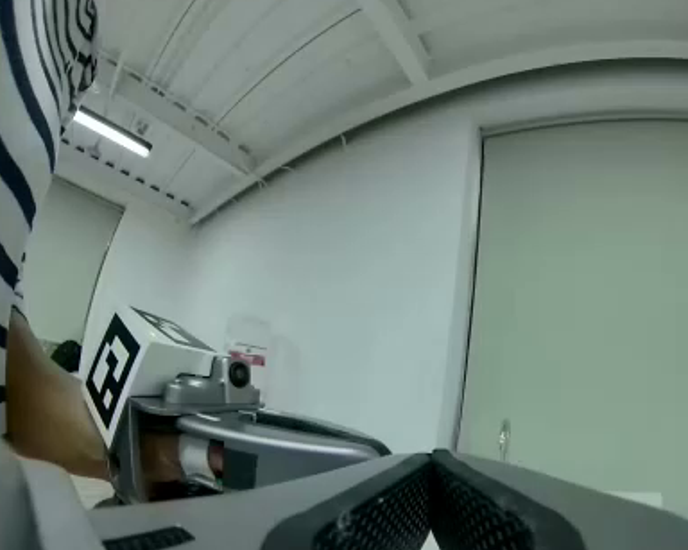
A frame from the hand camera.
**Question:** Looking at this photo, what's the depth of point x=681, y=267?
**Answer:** 50.5 cm.

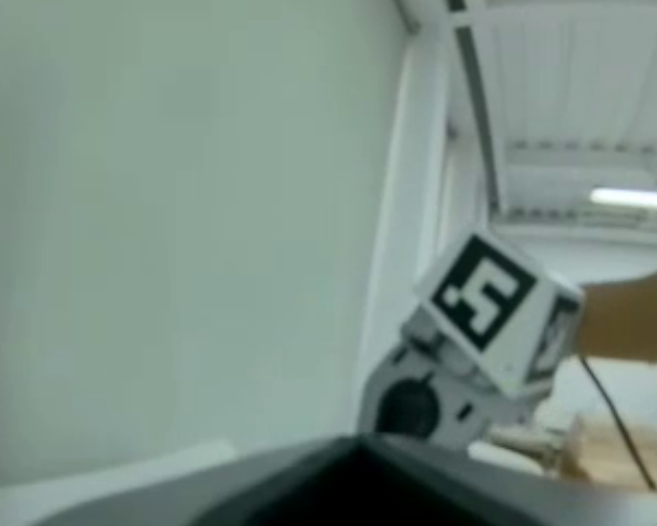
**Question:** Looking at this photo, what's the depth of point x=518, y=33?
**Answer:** 154.7 cm.

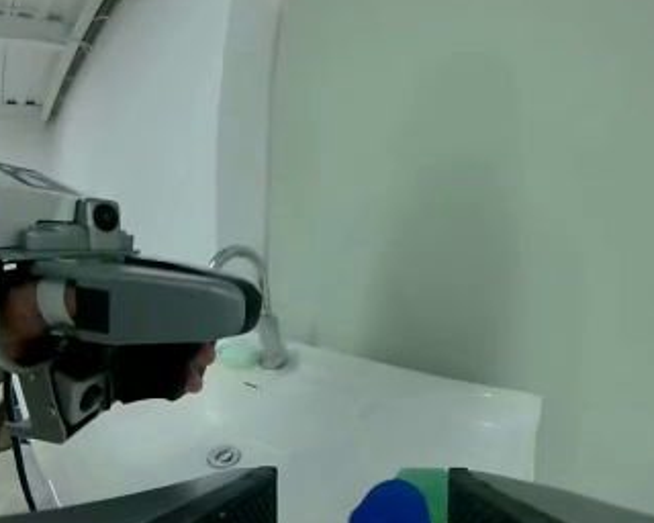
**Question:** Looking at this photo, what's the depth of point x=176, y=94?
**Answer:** 95.4 cm.

